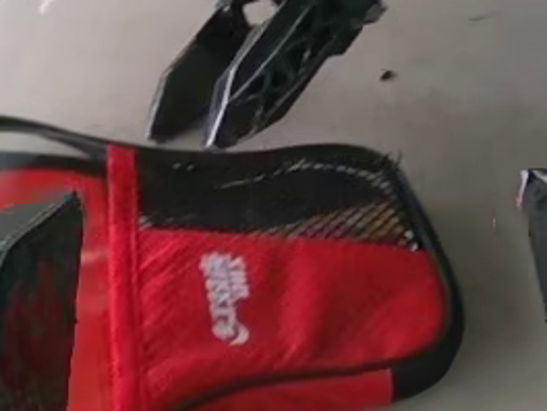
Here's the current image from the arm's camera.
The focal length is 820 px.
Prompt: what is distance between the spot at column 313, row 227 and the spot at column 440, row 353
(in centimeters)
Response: ~6.4 cm

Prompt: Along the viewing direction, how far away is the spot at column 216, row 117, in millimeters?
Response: ~323 mm

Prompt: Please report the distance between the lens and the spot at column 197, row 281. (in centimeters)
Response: ~27.6 cm

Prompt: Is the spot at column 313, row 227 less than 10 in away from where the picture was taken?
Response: no

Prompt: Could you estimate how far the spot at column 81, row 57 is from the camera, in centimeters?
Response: ~40.8 cm

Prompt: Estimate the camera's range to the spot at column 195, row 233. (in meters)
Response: ~0.292 m

